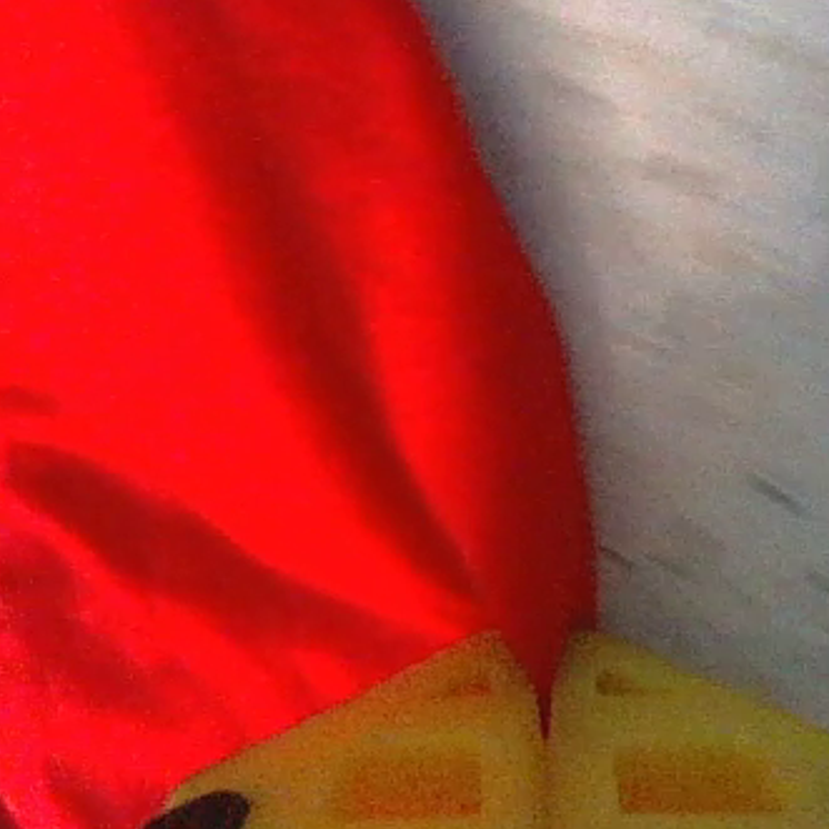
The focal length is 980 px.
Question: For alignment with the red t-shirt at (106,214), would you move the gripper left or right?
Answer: left

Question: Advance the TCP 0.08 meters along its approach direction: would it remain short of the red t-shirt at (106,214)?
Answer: No

